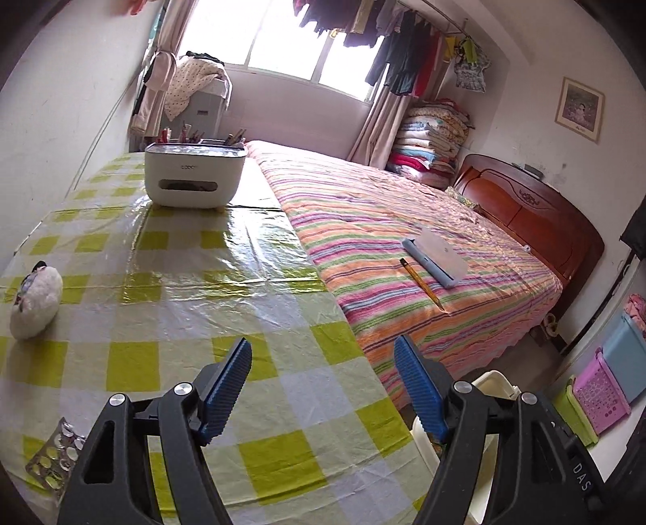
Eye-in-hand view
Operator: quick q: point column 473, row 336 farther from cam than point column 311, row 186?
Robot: No
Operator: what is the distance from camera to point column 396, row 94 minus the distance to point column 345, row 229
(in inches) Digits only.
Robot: 61.3
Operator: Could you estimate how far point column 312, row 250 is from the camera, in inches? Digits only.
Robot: 18.3
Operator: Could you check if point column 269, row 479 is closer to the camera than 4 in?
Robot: No
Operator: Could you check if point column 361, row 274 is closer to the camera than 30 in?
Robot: Yes
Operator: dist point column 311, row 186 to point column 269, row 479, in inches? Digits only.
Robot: 29.6
